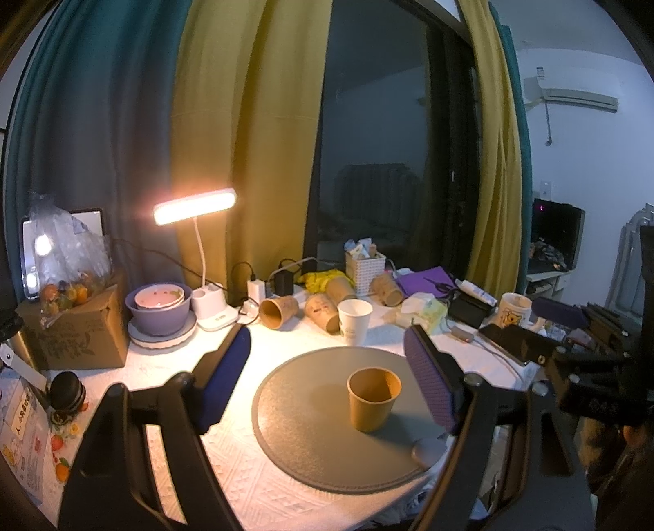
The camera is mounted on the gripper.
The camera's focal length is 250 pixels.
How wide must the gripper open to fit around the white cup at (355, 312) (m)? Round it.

About 0.06 metres, judging by the image.

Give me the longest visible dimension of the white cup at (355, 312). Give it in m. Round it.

It comes to about 0.10 metres.

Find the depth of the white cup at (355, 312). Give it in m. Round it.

Approximately 0.52 metres.

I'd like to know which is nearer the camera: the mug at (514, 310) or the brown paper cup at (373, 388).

It looks like the brown paper cup is nearer.

